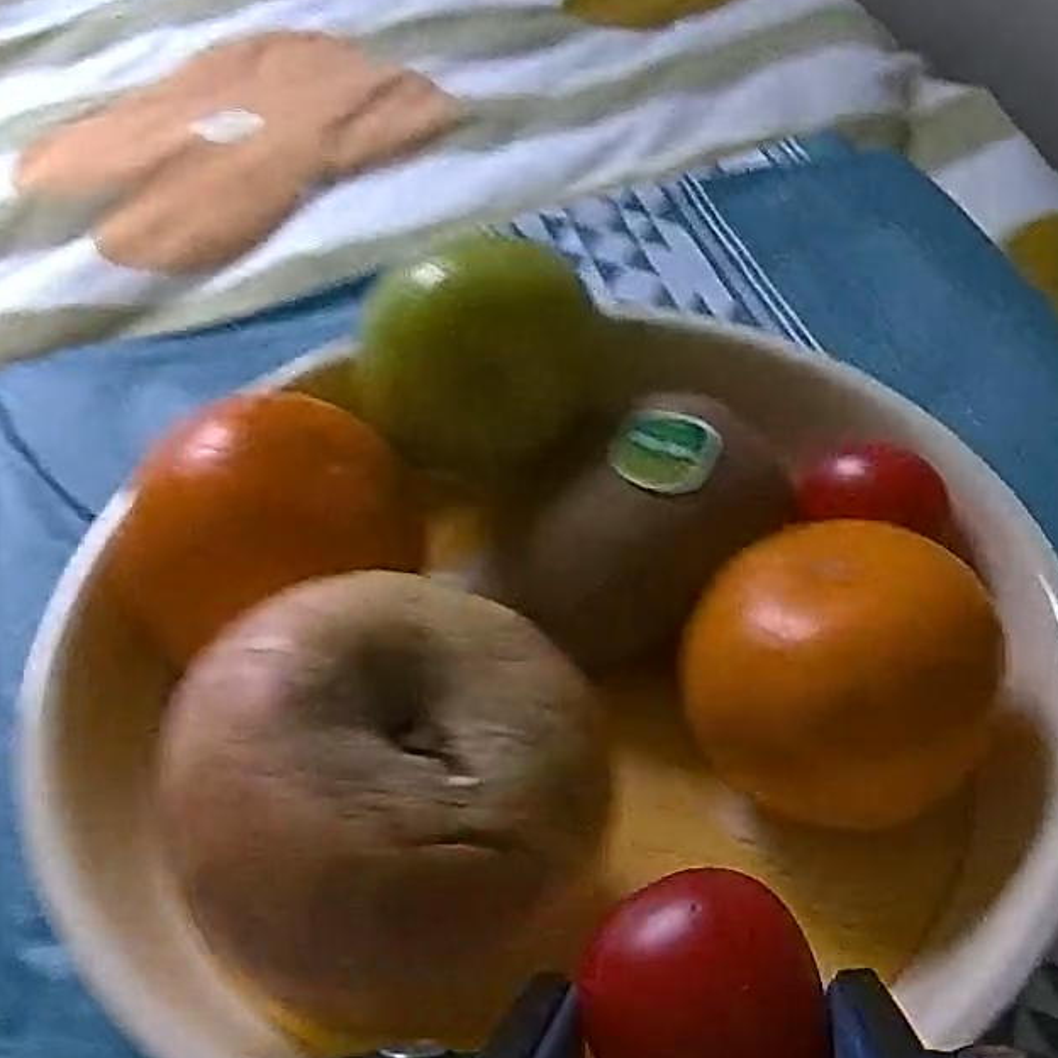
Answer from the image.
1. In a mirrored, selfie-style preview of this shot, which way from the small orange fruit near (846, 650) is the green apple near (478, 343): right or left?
Right.
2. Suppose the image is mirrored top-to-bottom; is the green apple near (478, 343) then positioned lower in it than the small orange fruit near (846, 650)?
Yes.
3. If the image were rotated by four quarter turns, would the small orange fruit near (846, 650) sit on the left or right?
Right.
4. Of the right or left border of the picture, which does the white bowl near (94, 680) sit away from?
Right.
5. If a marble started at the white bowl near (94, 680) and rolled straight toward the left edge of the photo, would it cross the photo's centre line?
No.
